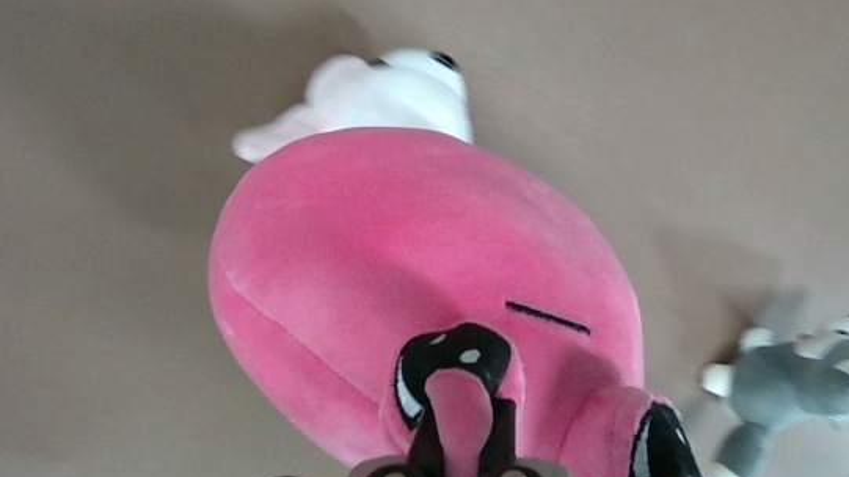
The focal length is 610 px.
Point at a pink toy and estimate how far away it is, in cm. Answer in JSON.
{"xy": [378, 251], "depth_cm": 19.8}
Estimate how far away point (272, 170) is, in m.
0.216
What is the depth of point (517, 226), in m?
0.211
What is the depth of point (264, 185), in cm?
21.2
